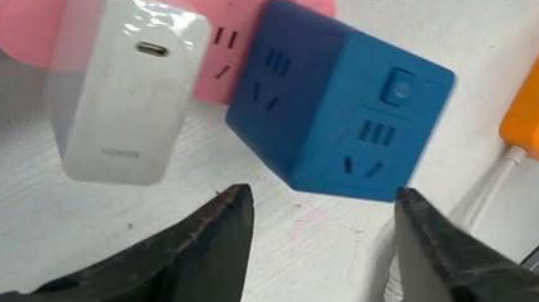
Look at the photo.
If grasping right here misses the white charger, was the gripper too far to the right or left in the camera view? right
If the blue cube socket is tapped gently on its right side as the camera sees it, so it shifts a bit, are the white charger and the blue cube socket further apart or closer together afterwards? closer together
